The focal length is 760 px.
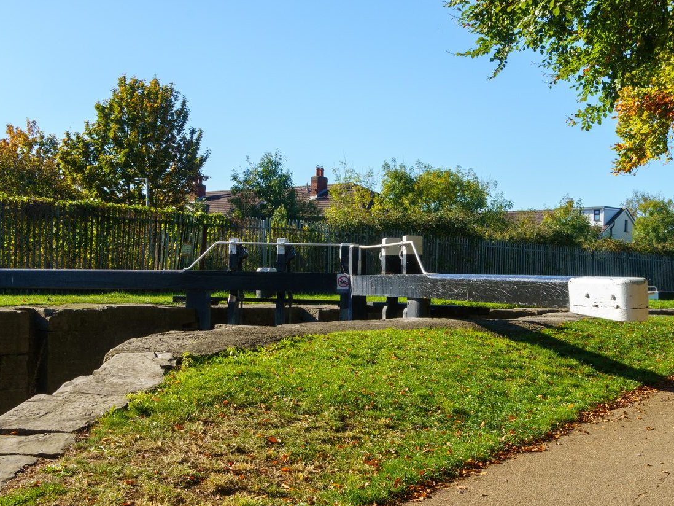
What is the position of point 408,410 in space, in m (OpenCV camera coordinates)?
(0.64, 1.41, 6.74)

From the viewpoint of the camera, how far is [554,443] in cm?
644

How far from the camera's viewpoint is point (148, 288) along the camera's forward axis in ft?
39.9

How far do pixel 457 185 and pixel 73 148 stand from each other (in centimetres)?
2328

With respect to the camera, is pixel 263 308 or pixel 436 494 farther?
pixel 263 308

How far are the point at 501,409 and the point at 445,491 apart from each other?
219cm

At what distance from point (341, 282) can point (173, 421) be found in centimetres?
733

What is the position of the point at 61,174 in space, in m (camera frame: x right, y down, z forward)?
(-13.91, -3.93, 38.87)

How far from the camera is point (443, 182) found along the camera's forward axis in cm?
4710

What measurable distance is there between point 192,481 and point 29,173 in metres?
36.2

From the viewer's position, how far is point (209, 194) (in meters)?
77.2

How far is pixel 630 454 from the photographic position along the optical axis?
604 centimetres

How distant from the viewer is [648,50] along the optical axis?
40.9 ft

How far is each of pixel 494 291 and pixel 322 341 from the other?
6.94ft

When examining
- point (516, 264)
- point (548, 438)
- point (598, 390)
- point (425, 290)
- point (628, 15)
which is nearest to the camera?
point (548, 438)

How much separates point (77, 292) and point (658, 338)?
11711 mm

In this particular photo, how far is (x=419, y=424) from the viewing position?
652cm

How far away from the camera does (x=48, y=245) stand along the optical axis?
56.6 feet

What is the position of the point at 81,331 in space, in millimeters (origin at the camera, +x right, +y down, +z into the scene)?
(-3509, 1085, 10502)

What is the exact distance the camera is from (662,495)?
16.3ft

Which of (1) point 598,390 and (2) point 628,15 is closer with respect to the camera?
(1) point 598,390

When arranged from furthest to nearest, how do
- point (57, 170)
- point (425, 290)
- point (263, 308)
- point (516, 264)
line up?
point (57, 170) → point (516, 264) → point (263, 308) → point (425, 290)

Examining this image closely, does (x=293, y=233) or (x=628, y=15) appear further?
(x=293, y=233)
